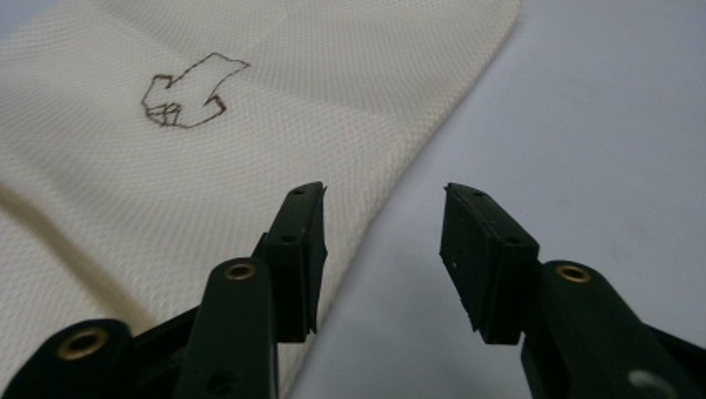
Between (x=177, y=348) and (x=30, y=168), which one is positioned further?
(x=30, y=168)

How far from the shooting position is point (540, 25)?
0.850ft

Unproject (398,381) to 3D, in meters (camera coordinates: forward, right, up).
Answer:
(0.132, 0.017, -0.067)

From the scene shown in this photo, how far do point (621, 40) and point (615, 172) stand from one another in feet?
0.411

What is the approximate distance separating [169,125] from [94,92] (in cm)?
6.4

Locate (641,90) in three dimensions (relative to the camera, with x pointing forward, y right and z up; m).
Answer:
(0.218, 0.176, 0.066)

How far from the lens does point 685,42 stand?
0.245m

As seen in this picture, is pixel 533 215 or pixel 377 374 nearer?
pixel 377 374

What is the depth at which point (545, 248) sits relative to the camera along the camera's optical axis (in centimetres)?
16.1

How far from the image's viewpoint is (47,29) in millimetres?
262

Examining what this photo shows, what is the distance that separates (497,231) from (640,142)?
0.176 metres

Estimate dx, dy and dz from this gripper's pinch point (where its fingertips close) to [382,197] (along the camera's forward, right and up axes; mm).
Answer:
(62, 5, 8)

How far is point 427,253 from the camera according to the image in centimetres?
16.0

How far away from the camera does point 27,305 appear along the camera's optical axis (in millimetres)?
140

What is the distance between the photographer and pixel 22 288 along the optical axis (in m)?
0.145

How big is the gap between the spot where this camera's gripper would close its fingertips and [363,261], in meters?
0.051

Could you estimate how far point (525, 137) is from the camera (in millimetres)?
199

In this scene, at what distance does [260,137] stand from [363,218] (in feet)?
0.257

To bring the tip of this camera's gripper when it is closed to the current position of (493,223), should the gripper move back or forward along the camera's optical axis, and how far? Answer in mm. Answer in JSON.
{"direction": "back", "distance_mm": 31}

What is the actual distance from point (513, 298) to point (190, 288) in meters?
0.119

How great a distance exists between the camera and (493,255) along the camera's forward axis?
2.99 inches

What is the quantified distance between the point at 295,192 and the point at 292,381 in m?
0.073

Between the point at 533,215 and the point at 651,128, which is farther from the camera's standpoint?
the point at 651,128

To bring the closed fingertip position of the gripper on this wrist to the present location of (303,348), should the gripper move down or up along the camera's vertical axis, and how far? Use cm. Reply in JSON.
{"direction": "down", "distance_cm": 5.0}

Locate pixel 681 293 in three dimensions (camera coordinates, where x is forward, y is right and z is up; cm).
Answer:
(14.9, 13.6, -3.9)

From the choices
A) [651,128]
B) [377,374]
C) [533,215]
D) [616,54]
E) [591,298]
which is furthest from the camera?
[616,54]

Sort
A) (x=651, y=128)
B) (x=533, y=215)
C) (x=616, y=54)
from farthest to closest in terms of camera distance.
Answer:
(x=616, y=54) → (x=651, y=128) → (x=533, y=215)
